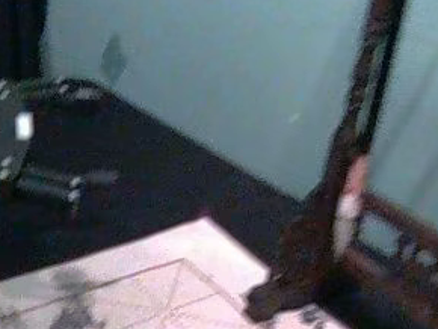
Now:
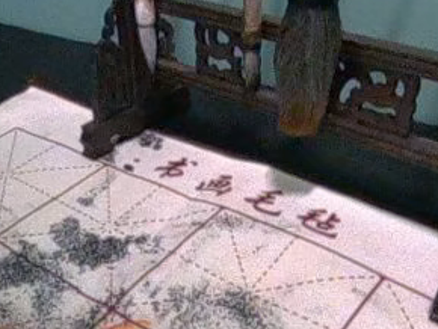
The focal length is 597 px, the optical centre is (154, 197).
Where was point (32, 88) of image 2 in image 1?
[205, 219]
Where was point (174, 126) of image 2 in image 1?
[338, 307]
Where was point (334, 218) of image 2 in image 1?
out of view
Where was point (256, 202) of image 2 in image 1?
out of view
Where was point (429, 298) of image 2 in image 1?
out of view
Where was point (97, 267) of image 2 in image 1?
out of view
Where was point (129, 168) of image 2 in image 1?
out of view
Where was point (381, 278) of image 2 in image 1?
out of view
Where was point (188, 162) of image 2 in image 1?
out of view
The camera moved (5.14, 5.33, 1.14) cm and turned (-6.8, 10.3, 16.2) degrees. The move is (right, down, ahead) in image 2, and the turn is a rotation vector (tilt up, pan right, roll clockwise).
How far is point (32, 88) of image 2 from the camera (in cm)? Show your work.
In image 1: (205, 219)
Lens distortion: small
Without the rotation = (205, 219) rotated by (6.8, -10.3, -16.2) degrees = (93, 149)
Shift in x = 93 − 32 = 61 px
Pixels from centre = 93 − 154 = -61 px
Depth = (focal length × move right − pixels from centre × move ahead) ÷ shift = (597 × 5.14 − (-61) × 1.14) ÷ 61 = (3068.58 − (-69.54)) ÷ 61 = 3138.12 ÷ 61 = 51.4 cm
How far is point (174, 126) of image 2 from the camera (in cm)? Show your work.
In image 1: (338, 307)
Lens distortion: small
Without the rotation = (338, 307) rotated by (6.8, -10.3, -16.2) degrees = (238, 195)
Shift in y = 195 − 126 = 69 px
Pixels from centre = 195 − 197 = -2 px
Depth = (focal length × move down − pixels from centre × move ahead) ÷ shift = (597 × 5.33 − (-2) × 1.14) ÷ 69 = (3182.01 − (-2.28)) ÷ 69 = 3184.29 ÷ 69 = 46.1 cm
